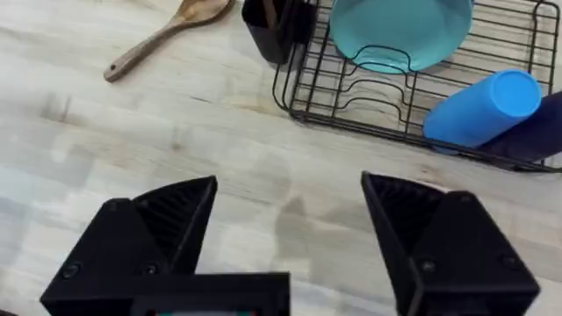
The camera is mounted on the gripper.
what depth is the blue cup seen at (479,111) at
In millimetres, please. Roughly 344 millimetres from the viewpoint.
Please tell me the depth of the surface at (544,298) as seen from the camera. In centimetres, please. Close to 43.6 centimetres.
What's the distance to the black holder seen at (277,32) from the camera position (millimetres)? That's 395 millimetres.
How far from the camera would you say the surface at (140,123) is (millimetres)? Roughly 517 millimetres from the viewpoint.
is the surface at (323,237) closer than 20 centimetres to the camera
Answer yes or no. no
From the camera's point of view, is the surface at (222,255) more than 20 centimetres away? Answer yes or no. yes
